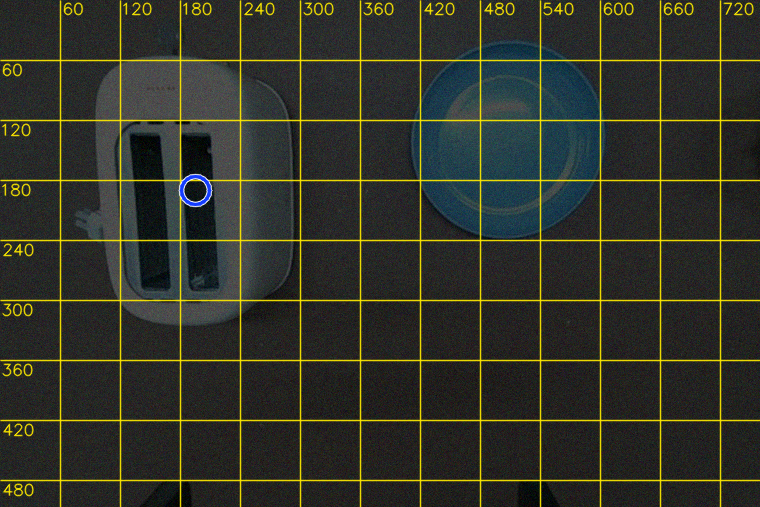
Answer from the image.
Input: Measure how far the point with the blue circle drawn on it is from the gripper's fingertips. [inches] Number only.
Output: 15
